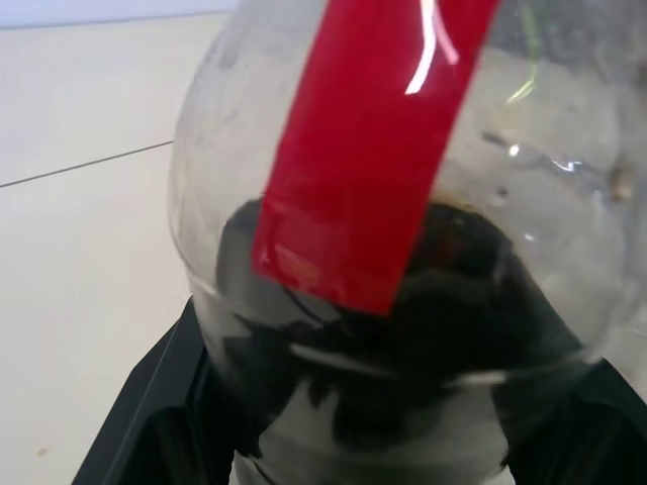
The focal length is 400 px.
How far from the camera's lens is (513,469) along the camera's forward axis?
7.3cm

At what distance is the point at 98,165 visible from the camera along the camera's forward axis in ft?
0.776

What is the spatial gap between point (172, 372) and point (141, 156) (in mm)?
207

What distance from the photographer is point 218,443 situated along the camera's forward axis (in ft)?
0.224

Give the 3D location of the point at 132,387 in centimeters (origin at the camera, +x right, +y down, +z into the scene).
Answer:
(-3.1, 2.3, 6.4)

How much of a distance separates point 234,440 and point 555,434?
0.186 feet

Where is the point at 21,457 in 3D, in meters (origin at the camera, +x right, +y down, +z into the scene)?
(-0.086, 0.061, 0.113)

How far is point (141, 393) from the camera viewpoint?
0.205 feet

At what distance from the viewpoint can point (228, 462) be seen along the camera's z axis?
72mm

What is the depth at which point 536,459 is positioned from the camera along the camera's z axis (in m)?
0.070

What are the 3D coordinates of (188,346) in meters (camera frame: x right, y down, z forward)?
(-0.023, 0.018, 0.069)

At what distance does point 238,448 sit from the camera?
73 millimetres

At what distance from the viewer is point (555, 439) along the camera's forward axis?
0.223 feet

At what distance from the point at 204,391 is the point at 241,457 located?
0.76 inches

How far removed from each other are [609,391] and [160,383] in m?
0.074

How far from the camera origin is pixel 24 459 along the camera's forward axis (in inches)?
4.44
